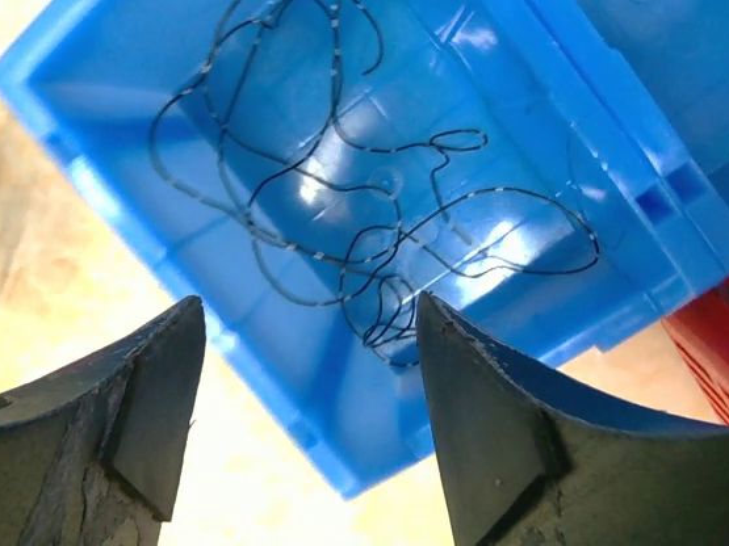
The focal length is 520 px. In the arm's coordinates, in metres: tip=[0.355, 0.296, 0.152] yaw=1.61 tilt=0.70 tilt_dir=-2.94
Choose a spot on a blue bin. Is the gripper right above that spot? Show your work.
Blue bin: pixel (495, 53)
Spot straight below the gripper: (348, 228)
Error right in the picture ≈ 0.057 m
Error up in the picture ≈ 0.078 m
Picture right, in the arm's axes = (cos(yaw), sin(yaw)) = (cos(1.61), sin(1.61)) = (-0.039, 0.999)
Picture up, in the arm's axes = (-sin(yaw), cos(yaw)) = (-0.999, -0.039)
Move = error right × picture right + error up × picture up = 0.057 × (-0.039, 0.999) + 0.078 × (-0.999, -0.039) = (-0.080, 0.054) m
New position = tip + move = (0.355, 0.296) + (-0.080, 0.054) = (0.275, 0.350) m
Length of the move = √((-0.080)² + 0.054²) = 0.097 m
Lined up (within 0.02 m)? 0.097 ≥ 0.02, so no
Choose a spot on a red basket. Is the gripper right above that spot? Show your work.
Red basket: pixel (706, 330)
Spot straight below the gripper: (348, 228)
Error right in the picture ≈ 0.153 m
Error up in the picture ≈ -0.028 m
Picture right, in the arm's axes = (cos(yaw), sin(yaw)) = (cos(1.61), sin(1.61)) = (-0.039, 0.999)
Picture up, in the arm's axes = (-sin(yaw), cos(yaw)) = (-0.999, -0.039)
Move = error right × picture right + error up × picture up = 0.153 × (-0.039, 0.999) + (-0.028) × (-0.999, -0.039) = (0.022, 0.154) m
New position = tip + move = (0.355, 0.296) + (0.022, 0.154) = (0.377, 0.450) m
Length of the move = √(0.022² + 0.154²) = 0.156 m
Lined up (within 0.02 m)? 0.156 ≥ 0.02, so no
